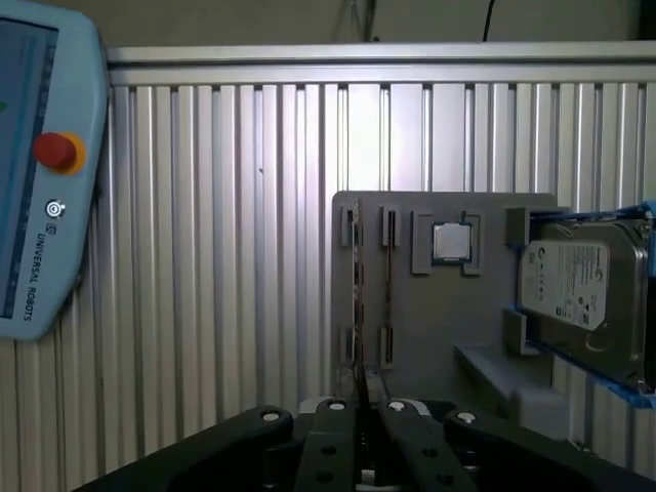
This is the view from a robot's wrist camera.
Quick one: depth of the grey holder at pixel [451, 319]?
=> 14.8 in
Estimate the distance from the camera to the blue control tablet at pixel [31, 205].
=> 13.9 in
Note to self: check how much farther the counter at pixel [227, 257] is from the camera than point [593, 470].
=> 12.0 in
Would you say point [37, 410] sits under 10 in away from the camera? Yes or no?
=> no
